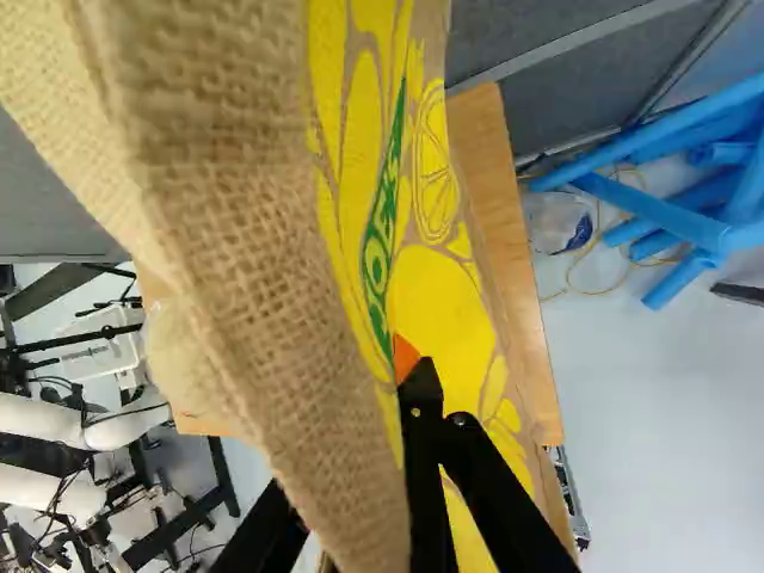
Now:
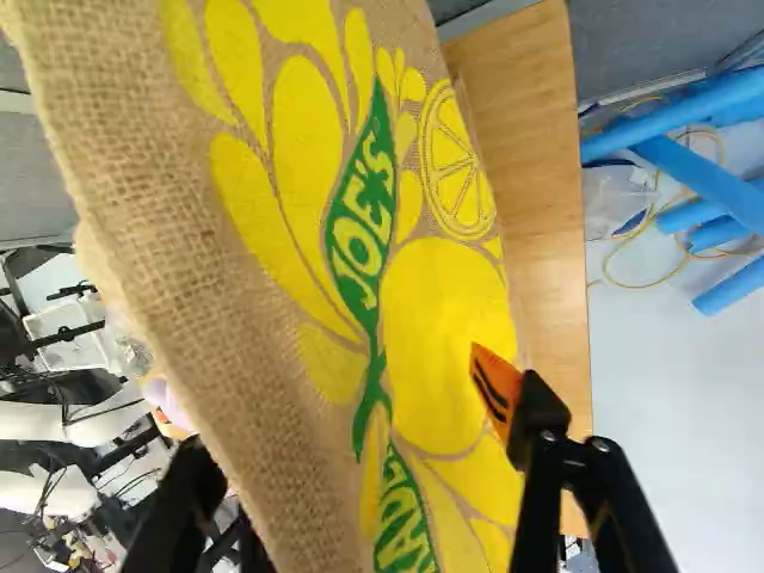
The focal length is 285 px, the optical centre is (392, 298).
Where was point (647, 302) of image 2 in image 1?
[607, 305]
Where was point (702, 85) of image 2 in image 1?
[618, 136]
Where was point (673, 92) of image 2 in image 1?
[599, 142]
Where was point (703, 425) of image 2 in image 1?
[675, 416]
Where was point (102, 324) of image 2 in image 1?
[138, 327]
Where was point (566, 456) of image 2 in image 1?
on the gripper
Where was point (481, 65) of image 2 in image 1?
[453, 116]
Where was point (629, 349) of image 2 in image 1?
[599, 348]
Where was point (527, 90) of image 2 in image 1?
[480, 128]
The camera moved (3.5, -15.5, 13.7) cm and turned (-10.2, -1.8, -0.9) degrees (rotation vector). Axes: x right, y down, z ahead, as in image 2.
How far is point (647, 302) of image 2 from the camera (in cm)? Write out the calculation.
Same point in image 1: (607, 305)
Lens distortion: small
Without the rotation = (607, 305) rotated by (10.2, 1.8, 0.9) degrees = (624, 257)
Shift in y = 257 - 302 = -45 px
Pixels from centre = 257 - 298 = -41 px
Depth = (focal length × move down - pixels from centre × move ahead) / shift = (285 × (-15.5) - (-41) × 13.7) / (-45) = (-4417.5 - (-561.7)) / (-45) = -3855.8 / (-45) = 85.7 cm
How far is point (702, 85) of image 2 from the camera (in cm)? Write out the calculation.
Same point in image 1: (618, 136)
Lens distortion: too large to triangulate
Depth by eye ≈ 59.9 cm
